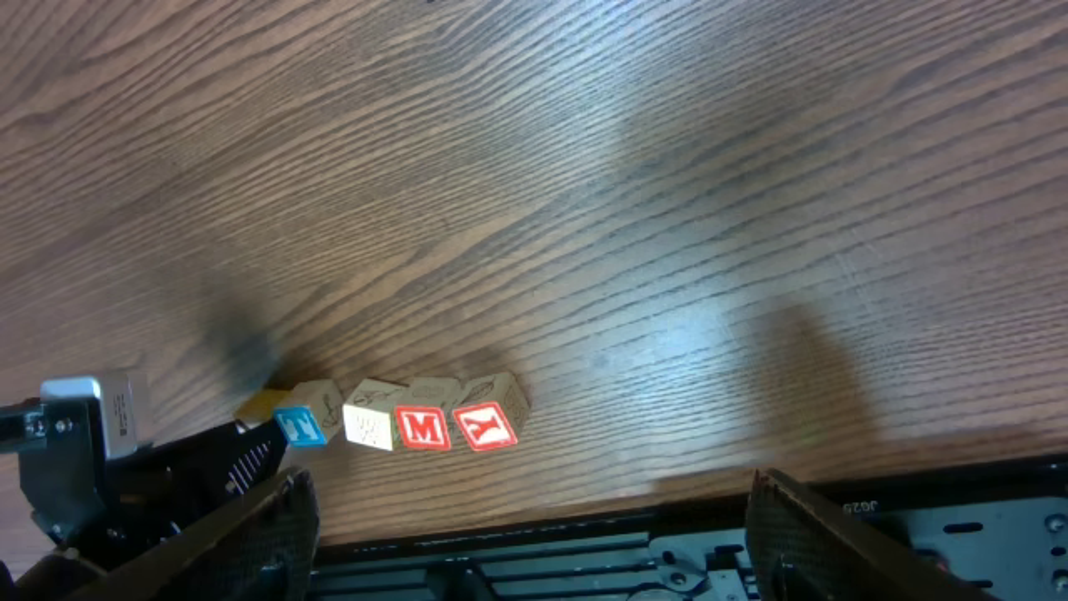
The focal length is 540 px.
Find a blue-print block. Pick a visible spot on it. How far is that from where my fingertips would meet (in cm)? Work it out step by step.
Where the fingertips would meet: at (528, 497), depth ≈ 9.5 cm
Blue-print block: at (294, 418), depth ≈ 33.9 cm
Ahead = object depth - fingertip depth = 33.9 - 9.5 = 24.4 cm
Right of the fingertips ≈ -14.7 cm
Down from the fingertips ≈ 4.1 cm
Straight-line distance = √(ahead² + right² + down²) = √(24.4² + (-14.7)² + 4.1²) = 28.8 cm
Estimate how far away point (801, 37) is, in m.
0.211
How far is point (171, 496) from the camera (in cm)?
26.1
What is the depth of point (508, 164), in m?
0.263
